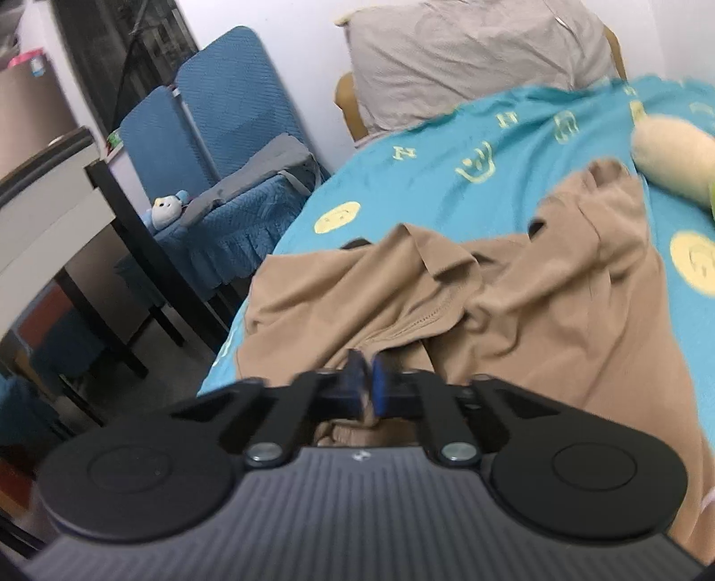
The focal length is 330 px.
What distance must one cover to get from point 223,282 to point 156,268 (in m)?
0.340

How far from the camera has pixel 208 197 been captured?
0.848 m

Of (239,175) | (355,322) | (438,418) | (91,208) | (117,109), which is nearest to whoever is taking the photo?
(438,418)

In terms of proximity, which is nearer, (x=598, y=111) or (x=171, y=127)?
(x=598, y=111)

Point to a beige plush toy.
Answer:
[670, 156]

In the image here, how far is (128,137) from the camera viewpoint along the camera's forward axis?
105.7 cm

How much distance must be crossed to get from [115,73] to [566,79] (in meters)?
1.816

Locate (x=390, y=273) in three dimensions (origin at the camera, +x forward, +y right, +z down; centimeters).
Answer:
(18.2, 1.4, -0.3)

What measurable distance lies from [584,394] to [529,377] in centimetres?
2.9

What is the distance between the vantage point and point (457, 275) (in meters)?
0.174

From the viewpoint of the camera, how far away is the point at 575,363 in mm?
128

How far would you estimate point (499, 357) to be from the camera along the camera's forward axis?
15.5 centimetres

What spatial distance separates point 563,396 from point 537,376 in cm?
1.7

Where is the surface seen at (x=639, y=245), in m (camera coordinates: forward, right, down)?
(0.142, 0.158, -0.019)

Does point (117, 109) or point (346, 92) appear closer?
point (346, 92)

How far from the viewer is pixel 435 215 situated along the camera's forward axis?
0.335 metres

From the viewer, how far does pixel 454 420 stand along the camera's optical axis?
0.068 meters

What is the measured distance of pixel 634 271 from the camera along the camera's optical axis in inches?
5.50
